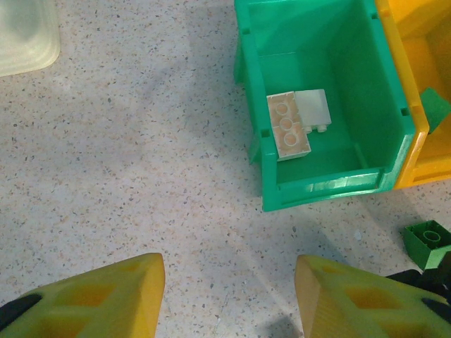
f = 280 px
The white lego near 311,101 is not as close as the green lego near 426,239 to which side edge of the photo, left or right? right
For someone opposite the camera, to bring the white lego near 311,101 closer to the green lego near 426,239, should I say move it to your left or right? left
